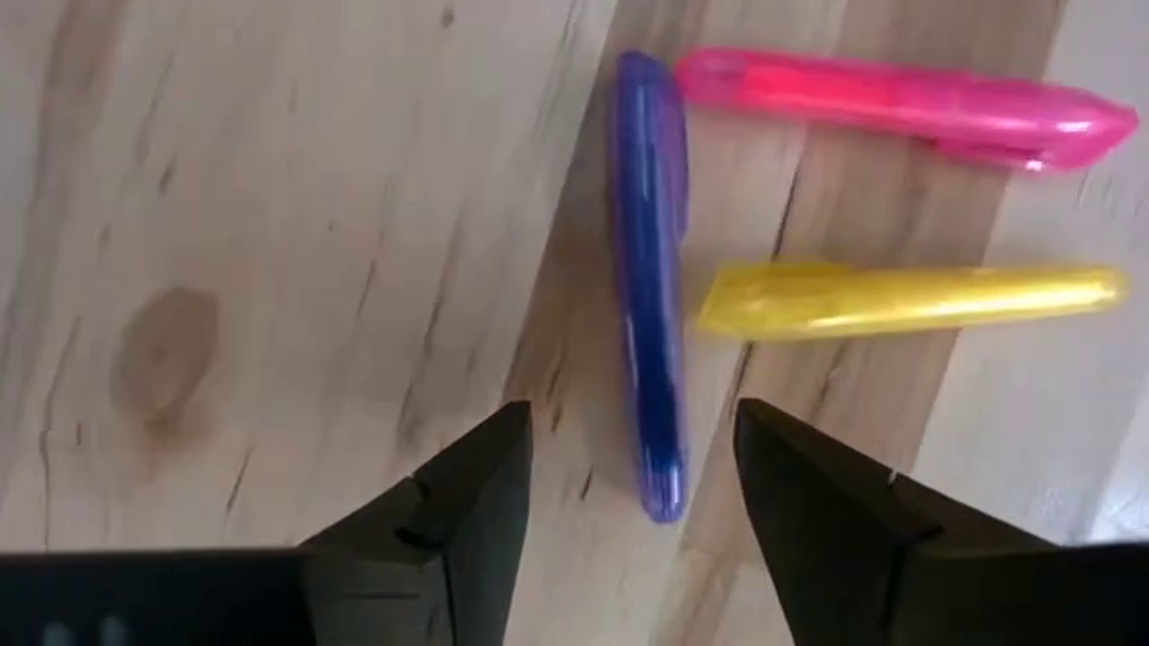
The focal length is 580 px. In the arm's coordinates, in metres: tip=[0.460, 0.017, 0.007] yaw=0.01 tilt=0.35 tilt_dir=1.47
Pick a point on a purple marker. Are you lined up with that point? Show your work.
Purple marker: pixel (650, 271)
Where the gripper would land: (638, 421)
Gap right in the image ≈ 0.002 m
Gap up in the image ≈ 0.029 m
Image right, in the arm's axes = (cos(yaw), sin(yaw)) = (cos(0.01), sin(0.01)) = (1.000, 0.010)
Image up, in the arm's axes = (-sin(yaw), cos(yaw)) = (-0.010, 1.000)
Move = gap right × image right + gap up × image up = 0.002 × (1.000, 0.010) + 0.029 × (-0.010, 1.000) = (0.002, 0.029) m
Target = tip + move = (0.460, 0.017) + (0.002, 0.029) = (0.462, 0.046) m
Distance to move = √(0.002² + 0.029²) = 0.029 m
Lined up (within 0.02 m)? 0.029 ≥ 0.02, so no
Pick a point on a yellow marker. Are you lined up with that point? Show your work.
Yellow marker: pixel (907, 298)
Where the gripper would land: (638, 421)
Gap right in the image ≈ 0.054 m
Gap up in the image ≈ 0.023 m
Image right, in the arm's axes = (cos(yaw), sin(yaw)) = (cos(0.01), sin(0.01)) = (1.000, 0.010)
Image up, in the arm's axes = (-sin(yaw), cos(yaw)) = (-0.010, 1.000)
Move = gap right × image right + gap up × image up = 0.054 × (1.000, 0.010) + 0.023 × (-0.010, 1.000) = (0.054, 0.024) m
Target = tip + move = (0.460, 0.017) + (0.054, 0.024) = (0.514, 0.041) m
Distance to move = √(0.054² + 0.024²) = 0.059 m
Lined up (within 0.02 m)? 0.059 ≥ 0.02, so no
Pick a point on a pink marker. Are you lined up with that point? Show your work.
Pink marker: pixel (898, 103)
Where the gripper would land: (638, 421)
Gap right in the image ≈ 0.051 m
Gap up in the image ≈ 0.061 m
Image right, in the arm's axes = (cos(yaw), sin(yaw)) = (cos(0.01), sin(0.01)) = (1.000, 0.010)
Image up, in the arm's axes = (-sin(yaw), cos(yaw)) = (-0.010, 1.000)
Move = gap right × image right + gap up × image up = 0.051 × (1.000, 0.010) + 0.061 × (-0.010, 1.000) = (0.050, 0.062) m
Target = tip + move = (0.460, 0.017) + (0.050, 0.062) = (0.510, 0.079) m
Distance to move = √(0.050² + 0.062²) = 0.080 m
Lined up (within 0.02 m)? 0.080 ≥ 0.02, so no
